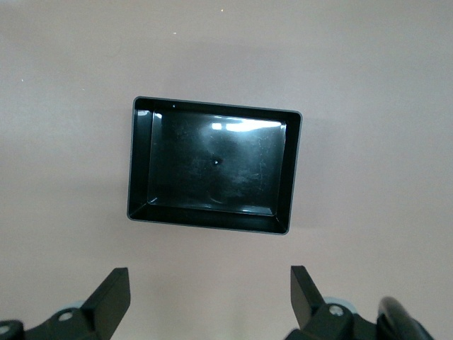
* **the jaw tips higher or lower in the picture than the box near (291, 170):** lower
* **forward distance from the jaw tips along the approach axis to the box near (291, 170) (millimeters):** 400
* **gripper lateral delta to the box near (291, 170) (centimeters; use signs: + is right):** 14.3
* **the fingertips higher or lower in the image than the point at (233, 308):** higher
